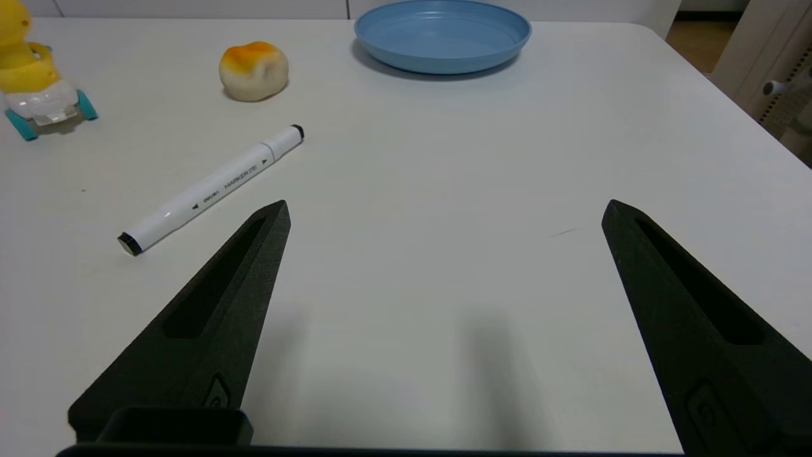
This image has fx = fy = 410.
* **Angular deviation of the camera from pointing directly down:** 46°
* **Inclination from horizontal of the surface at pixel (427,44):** 1°
